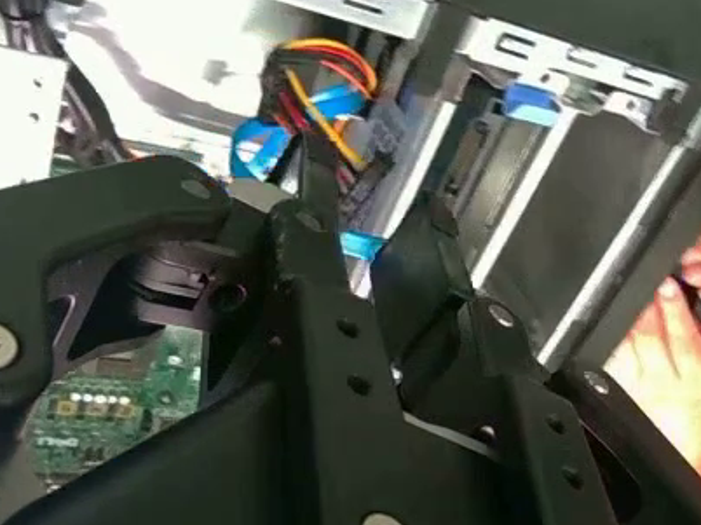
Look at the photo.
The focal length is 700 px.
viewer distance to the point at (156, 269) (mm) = 107
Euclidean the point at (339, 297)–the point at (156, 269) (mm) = 31
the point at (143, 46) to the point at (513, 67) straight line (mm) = 203
